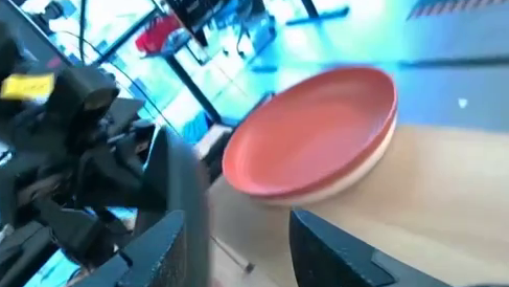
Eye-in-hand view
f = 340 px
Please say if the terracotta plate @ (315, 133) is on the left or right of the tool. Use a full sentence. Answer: To line up with the terracotta plate @ (315, 133), the gripper must shift right.
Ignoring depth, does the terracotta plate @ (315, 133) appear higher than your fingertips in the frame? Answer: Yes.
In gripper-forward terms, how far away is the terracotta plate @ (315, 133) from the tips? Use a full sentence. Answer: Only counting the approach direction, the terracotta plate @ (315, 133) is forward of the fingertip plane by 0.267 m.
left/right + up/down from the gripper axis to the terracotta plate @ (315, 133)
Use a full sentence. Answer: To line the gripper up with the terracotta plate @ (315, 133) in its own frame, it should move 0.110 m right and 0.042 m down.
